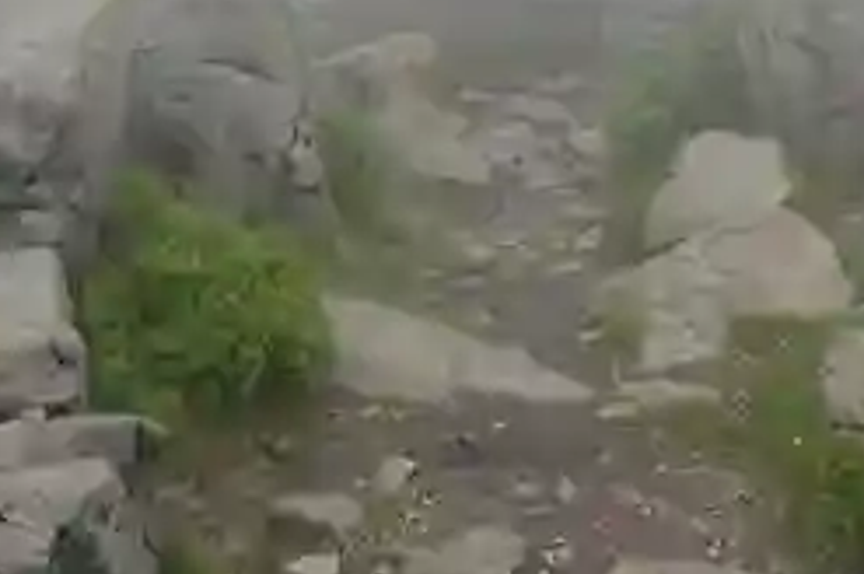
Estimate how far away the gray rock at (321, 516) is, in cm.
584.0
